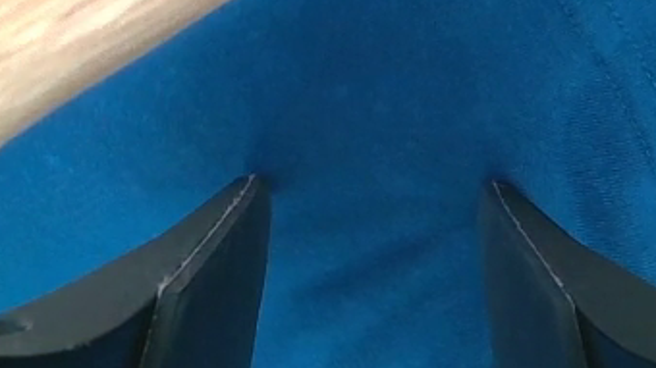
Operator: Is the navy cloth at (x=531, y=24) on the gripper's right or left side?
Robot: right
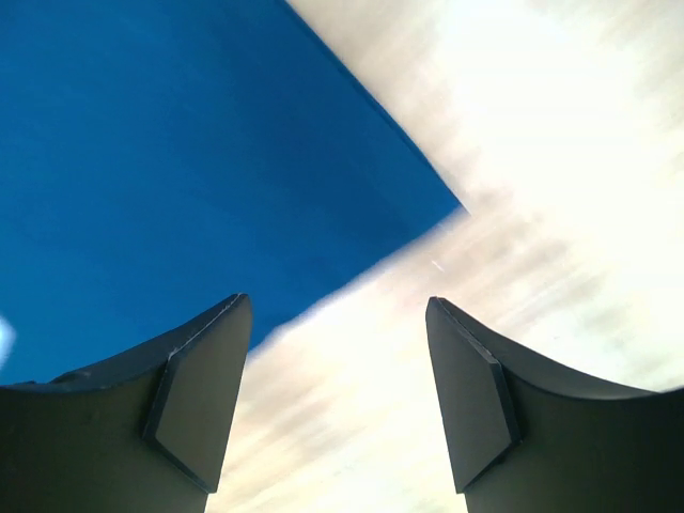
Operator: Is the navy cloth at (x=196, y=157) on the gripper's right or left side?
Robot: left
